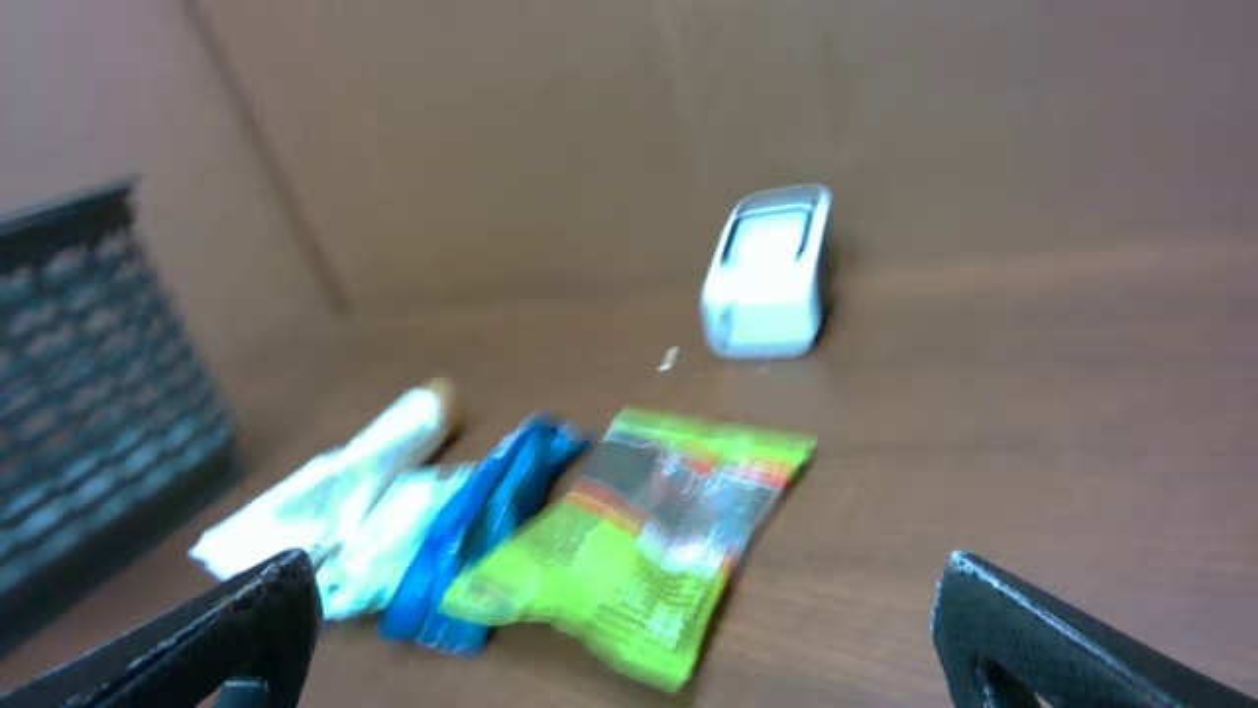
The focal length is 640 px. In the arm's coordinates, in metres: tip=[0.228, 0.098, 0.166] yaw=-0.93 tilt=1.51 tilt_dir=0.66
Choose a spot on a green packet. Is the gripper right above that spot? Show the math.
Green packet: pixel (614, 569)
Where the gripper would land: below the picture
Offset right in the picture ≈ -0.056 m
Offset up in the picture ≈ 0.160 m
Picture right, in the arm's axes = (cos(yaw), sin(yaw)) = (cos(-0.93), sin(-0.93)) = (0.598, -0.802)
Picture up, in the arm's axes = (-sin(yaw), cos(yaw)) = (0.802, 0.598)
Move = offset right × picture right + offset up × picture up = -0.056 × (0.598, -0.802) + 0.160 × (0.802, 0.598) = (0.095, 0.141) m
Goal = tip + move = (0.228, 0.098) + (0.095, 0.141) = (0.323, 0.239) m
Distance to move = √(0.095² + 0.141²) = 0.170 m
Lined up (within 0.02 m)? 0.170 ≥ 0.02, so no
